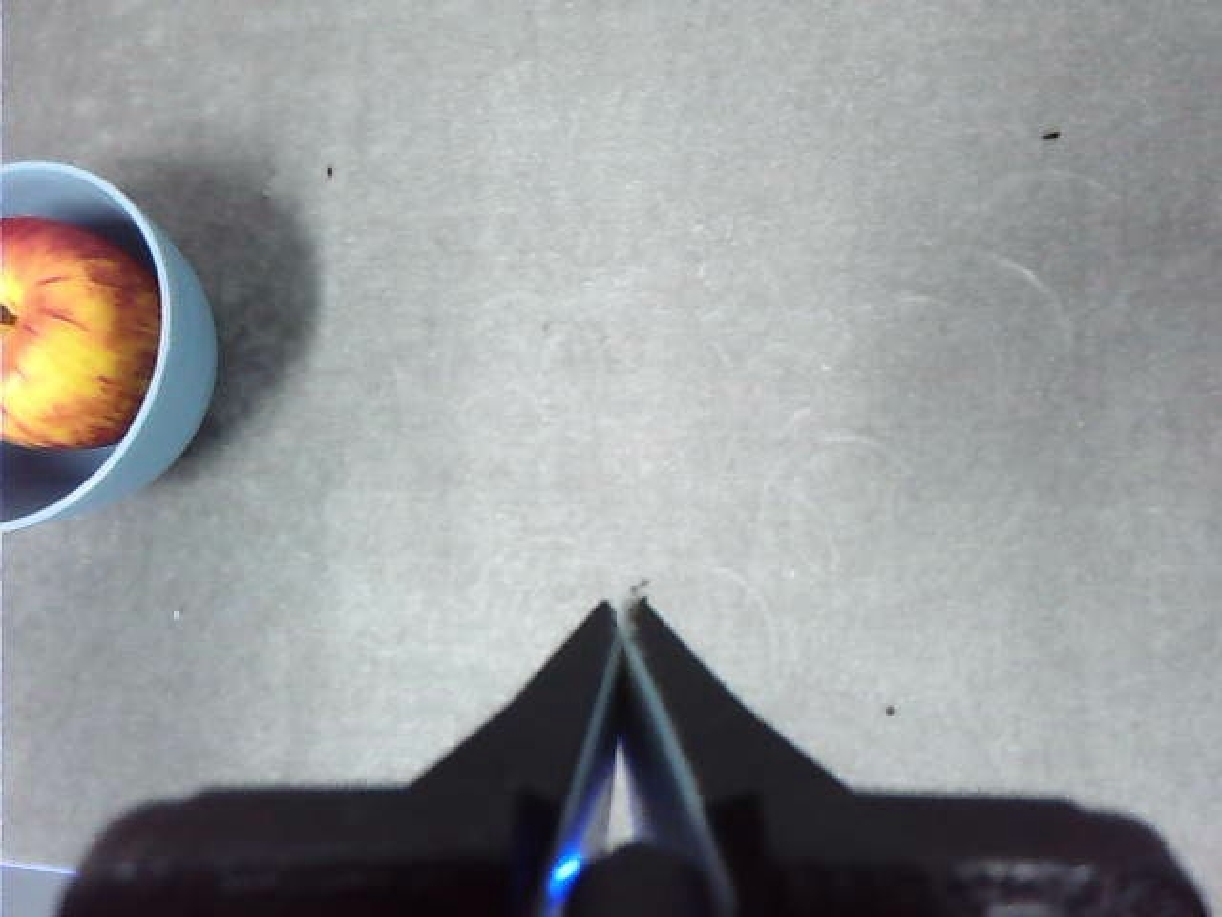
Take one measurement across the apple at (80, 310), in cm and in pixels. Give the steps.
Real span: about 7.0 cm
Endpoints: (80, 228), (80, 447)
Span in the image = 447 - 228 = 219 px
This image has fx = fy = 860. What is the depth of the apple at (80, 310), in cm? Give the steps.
Depth = focal length * real span / span in the image = 860 * 7.0 / 219 = 27.5 cm
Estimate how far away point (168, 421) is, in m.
0.27
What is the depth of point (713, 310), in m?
0.29
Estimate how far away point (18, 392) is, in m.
0.26
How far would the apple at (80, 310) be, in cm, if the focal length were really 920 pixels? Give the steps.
Depth = focal length * real span / span in the image = 920 * 7.0 / 219 = 29.4 cm
